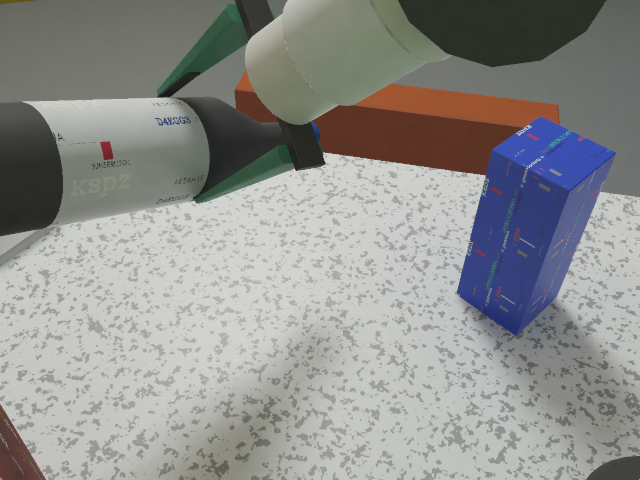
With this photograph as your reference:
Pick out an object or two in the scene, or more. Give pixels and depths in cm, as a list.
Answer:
- bottle (118, 156): 39.8 cm

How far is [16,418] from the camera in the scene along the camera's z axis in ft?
1.79

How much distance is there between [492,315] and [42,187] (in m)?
0.42

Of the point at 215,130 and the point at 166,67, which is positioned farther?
the point at 166,67

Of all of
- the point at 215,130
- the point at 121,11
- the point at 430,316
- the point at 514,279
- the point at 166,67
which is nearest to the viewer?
the point at 215,130

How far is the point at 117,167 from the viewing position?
39.8 centimetres

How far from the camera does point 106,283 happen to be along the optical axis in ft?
2.15

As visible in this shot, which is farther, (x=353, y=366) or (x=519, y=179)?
(x=353, y=366)

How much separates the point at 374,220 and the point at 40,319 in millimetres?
355

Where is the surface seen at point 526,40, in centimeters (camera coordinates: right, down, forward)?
(8.6, -8.3, 27.3)

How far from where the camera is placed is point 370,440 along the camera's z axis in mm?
538

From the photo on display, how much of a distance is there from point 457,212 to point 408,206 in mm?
55

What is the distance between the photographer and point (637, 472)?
1.591 feet

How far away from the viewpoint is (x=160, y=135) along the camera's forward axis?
424mm

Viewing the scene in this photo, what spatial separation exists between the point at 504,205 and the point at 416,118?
1185 mm

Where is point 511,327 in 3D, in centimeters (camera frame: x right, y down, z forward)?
(17.9, 8.2, 61.4)

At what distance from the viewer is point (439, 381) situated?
0.58m

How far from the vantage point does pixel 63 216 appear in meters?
0.39
